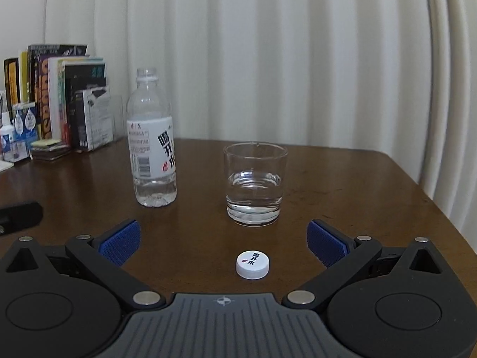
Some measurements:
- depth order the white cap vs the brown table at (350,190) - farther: brown table
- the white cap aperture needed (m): 0.028
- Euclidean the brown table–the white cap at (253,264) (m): 0.234
